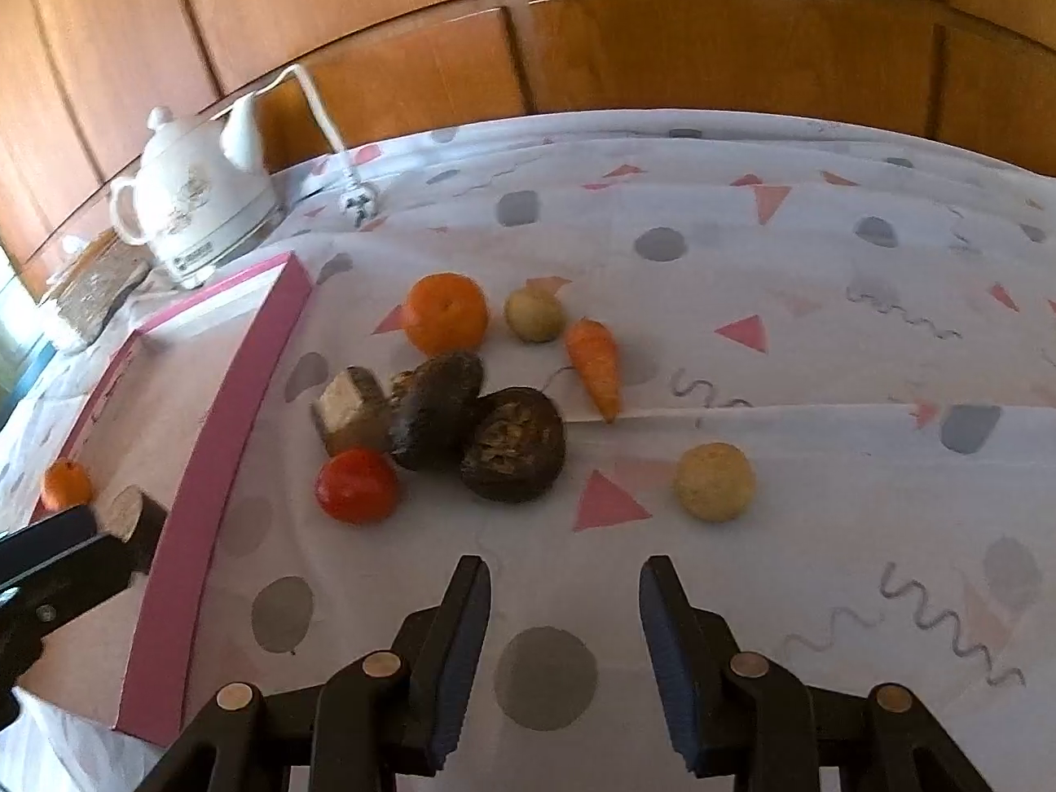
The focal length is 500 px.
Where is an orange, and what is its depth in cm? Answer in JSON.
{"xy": [445, 309], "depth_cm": 21.5}
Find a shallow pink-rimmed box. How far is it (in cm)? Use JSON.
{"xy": [165, 423], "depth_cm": 24.4}
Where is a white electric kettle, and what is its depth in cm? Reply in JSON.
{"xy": [200, 195], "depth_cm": 34.0}
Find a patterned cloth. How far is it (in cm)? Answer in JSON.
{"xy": [952, 357], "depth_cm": 18.9}
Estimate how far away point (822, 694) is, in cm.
7.1
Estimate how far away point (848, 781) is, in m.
0.057
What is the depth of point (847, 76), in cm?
30.0
